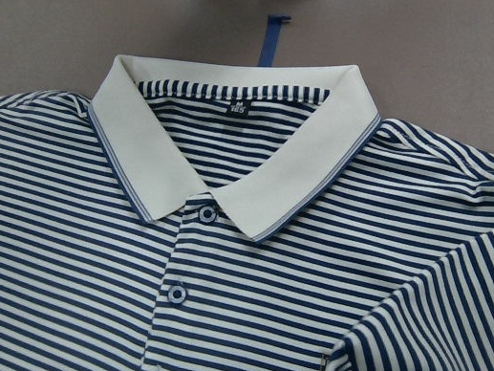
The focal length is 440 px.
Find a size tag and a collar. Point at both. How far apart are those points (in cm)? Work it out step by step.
Size tag: pixel (239, 108), depth ~ 28.2 cm
Collar: pixel (156, 175), depth ~ 27.9 cm
Gap in the image plane ~ 6.7 cm
Depth gap = 28.2 - 27.9 = 0.3 cm
Total distance = sqrt(gap in the image plane**2 + depth gap**2) = sqrt(6.7**2 + 0.3**2) = 6.7 cm
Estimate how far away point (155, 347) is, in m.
0.246
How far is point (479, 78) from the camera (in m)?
0.284
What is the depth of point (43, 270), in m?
0.269
